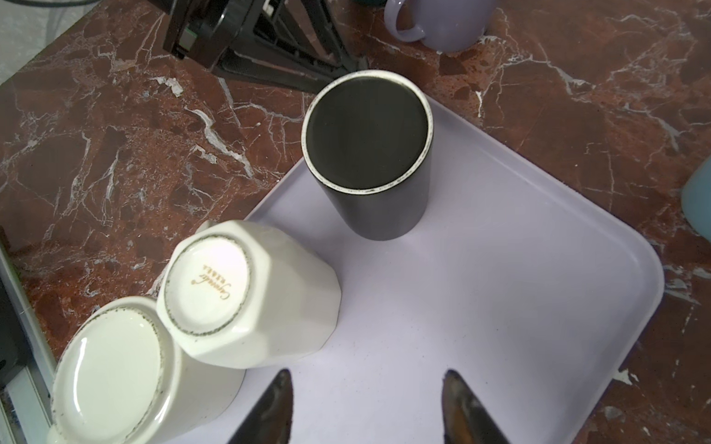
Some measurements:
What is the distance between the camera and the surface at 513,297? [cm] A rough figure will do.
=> 23cm.
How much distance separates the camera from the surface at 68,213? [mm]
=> 336mm.
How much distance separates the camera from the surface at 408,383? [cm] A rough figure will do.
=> 23cm.
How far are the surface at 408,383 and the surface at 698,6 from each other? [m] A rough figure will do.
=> 0.40m.
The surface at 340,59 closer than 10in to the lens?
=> Yes.
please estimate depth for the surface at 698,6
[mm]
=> 267mm.
